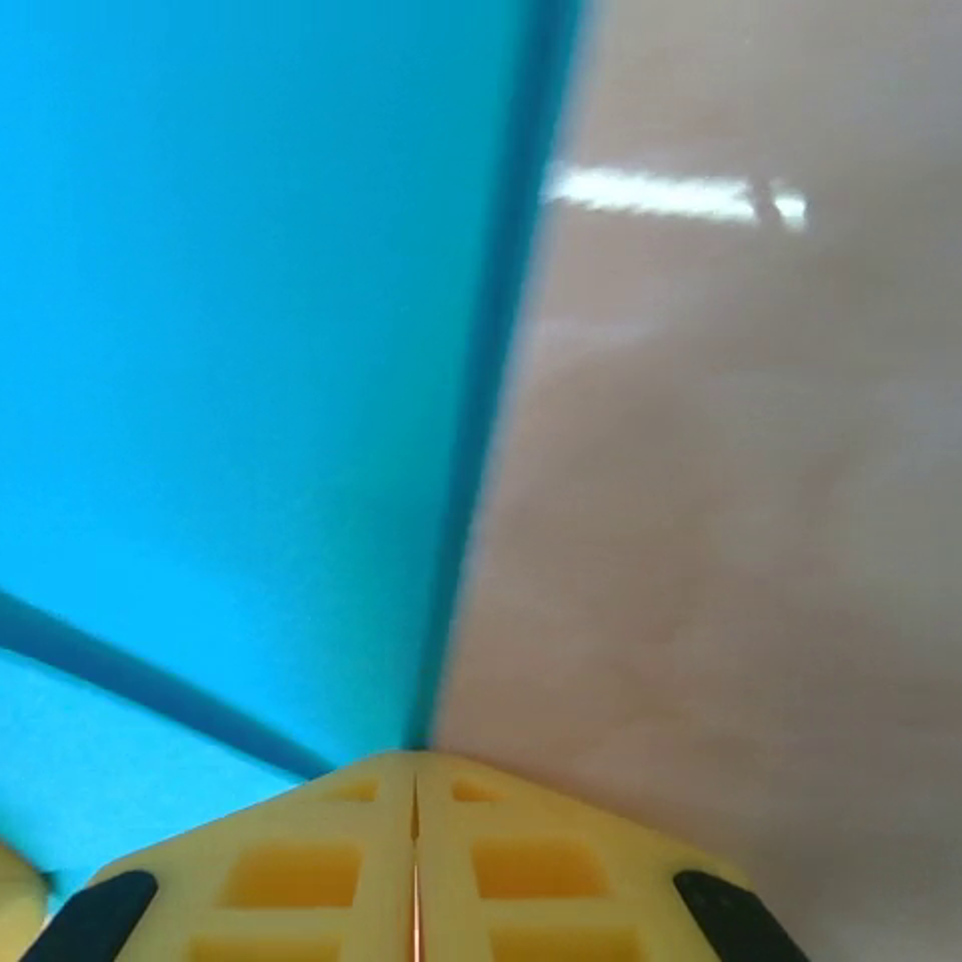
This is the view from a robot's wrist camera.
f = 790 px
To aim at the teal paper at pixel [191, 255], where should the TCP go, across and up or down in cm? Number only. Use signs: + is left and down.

+2.3, -5.9

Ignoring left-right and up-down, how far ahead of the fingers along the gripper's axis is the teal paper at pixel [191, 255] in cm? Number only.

1.3

